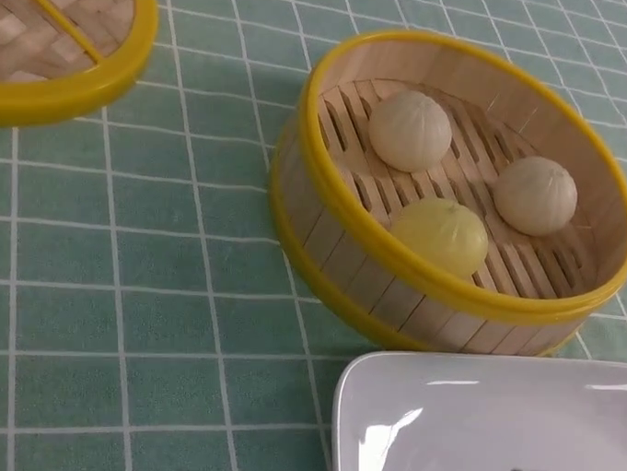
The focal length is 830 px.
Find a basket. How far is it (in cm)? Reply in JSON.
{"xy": [514, 311], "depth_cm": 43.3}
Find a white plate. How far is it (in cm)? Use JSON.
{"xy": [448, 419], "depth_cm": 44.7}
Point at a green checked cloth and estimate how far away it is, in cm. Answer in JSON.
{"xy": [35, 334], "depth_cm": 39.3}
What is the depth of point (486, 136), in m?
0.579
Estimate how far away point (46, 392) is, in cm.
37.8
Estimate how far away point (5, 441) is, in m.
0.359
